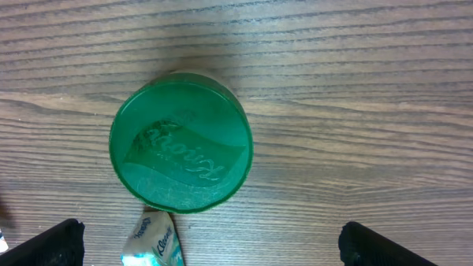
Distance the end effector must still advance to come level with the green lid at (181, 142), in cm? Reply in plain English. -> The gripper's remaining advance to be level with the green lid at (181, 142) is 3.1 cm.
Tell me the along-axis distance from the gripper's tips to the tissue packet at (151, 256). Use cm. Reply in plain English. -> Depth-wise, along the approach, the tissue packet at (151, 256) lies in front of the fingers by 5.3 cm.
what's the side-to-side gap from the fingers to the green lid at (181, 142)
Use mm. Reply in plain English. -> Lining my fingers up with the green lid at (181, 142) takes a sideways move of 16 mm to the left.
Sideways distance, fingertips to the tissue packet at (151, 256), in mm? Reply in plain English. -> The off-center distance of the tissue packet at (151, 256) from the gripper centerline is 46 mm to the left.
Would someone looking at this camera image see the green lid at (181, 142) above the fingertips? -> Yes.
